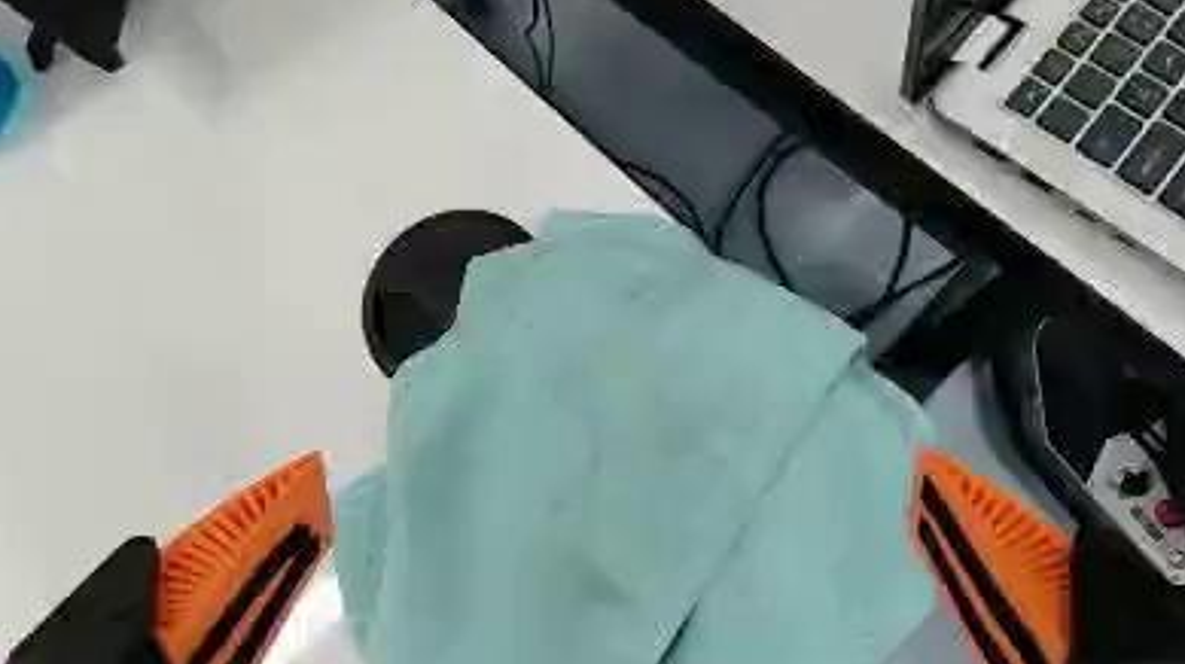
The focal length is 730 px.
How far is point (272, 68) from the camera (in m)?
0.376
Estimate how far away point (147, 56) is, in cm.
38.6
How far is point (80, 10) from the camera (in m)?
0.311
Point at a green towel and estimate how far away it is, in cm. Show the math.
Location: (626, 537)
Endpoints: (395, 389), (870, 662)
Apparent span = √((870 - 395)² + (662 - 389)²) = 548 px
Actual span ≈ 19.1 cm
Distance = focal length × actual span / apparent span = 730 × 19.1 / 548 = 25.4 cm
